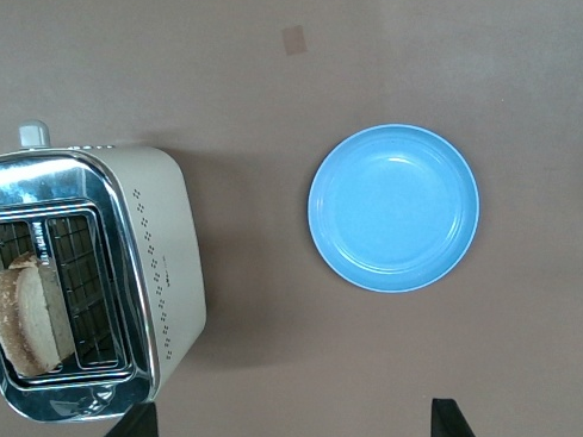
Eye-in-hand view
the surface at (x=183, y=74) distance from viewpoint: 55.3 centimetres
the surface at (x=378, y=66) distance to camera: 52.9 centimetres
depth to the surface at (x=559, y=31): 50.4 centimetres
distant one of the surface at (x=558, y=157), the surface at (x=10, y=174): the surface at (x=558, y=157)
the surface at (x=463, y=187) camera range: 52.5 centimetres
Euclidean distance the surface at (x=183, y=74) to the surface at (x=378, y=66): 22.7 centimetres
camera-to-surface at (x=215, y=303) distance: 59.7 centimetres
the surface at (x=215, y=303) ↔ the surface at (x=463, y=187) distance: 33.8 centimetres
